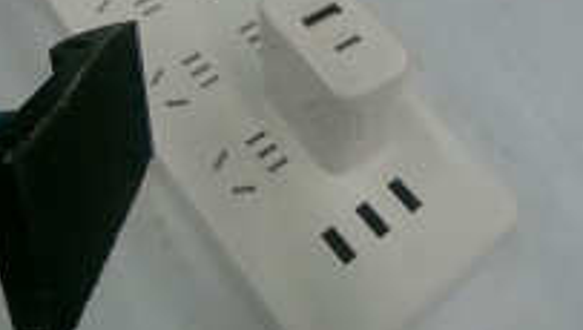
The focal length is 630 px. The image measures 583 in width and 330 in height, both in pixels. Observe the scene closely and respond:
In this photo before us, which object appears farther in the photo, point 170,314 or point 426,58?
point 426,58

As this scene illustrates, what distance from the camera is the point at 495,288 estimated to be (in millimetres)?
223

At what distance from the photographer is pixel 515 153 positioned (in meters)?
0.245

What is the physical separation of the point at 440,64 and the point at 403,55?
0.100 metres

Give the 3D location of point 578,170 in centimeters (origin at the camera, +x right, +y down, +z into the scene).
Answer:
(11.3, 0.2, 24.2)

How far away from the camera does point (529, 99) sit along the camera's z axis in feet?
0.841

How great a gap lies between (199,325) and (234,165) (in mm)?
55

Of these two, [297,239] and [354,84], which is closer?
[354,84]

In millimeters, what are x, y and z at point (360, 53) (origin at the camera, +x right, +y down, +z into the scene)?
(19, -31, 172)

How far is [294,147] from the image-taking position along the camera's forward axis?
0.702 feet

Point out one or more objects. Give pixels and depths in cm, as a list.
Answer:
- charger (337,87): 16.9 cm
- strip (288,182): 20.8 cm

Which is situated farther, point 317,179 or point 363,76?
point 317,179

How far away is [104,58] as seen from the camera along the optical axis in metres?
0.100

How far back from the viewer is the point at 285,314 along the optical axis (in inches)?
7.47

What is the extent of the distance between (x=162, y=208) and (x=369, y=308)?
0.087 m

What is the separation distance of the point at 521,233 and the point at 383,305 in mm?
72

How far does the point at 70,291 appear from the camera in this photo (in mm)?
88

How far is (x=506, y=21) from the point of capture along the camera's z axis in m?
0.274
